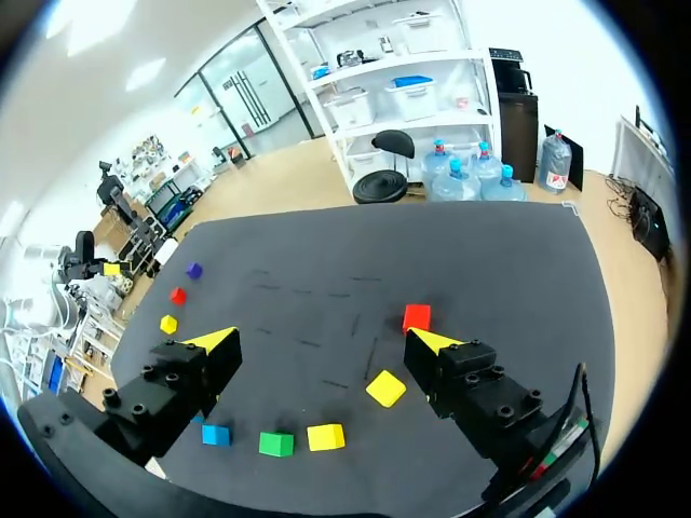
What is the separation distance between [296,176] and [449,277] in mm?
2504

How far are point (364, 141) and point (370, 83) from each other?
0.48 meters

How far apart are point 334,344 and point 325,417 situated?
0.328 ft

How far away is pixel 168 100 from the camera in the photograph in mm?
2941

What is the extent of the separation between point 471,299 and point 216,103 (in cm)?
452.8

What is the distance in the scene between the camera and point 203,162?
13.141 feet

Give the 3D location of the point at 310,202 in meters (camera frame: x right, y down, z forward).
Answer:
(-0.187, -0.445, 2.027)

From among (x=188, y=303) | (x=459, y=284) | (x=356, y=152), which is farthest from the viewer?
(x=356, y=152)

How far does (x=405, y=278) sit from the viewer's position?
1.029 ft

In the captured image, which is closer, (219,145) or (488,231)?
(488,231)

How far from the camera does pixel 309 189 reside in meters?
2.21

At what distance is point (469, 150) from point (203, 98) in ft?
14.28

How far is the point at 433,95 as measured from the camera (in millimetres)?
971

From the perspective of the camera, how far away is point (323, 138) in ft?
10.52

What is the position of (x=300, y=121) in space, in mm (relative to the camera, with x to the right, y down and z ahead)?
(-478, -2045, 3147)

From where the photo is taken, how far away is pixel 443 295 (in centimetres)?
27.2

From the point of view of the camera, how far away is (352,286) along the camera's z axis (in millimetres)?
341

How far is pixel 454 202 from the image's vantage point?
37.3 cm

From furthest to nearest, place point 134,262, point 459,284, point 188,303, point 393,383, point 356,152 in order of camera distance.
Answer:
point 134,262, point 356,152, point 188,303, point 459,284, point 393,383

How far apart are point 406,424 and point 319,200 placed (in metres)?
1.93

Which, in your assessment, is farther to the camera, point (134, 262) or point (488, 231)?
point (134, 262)

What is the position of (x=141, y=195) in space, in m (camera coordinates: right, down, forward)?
(-3.459, -1.022, 3.018)
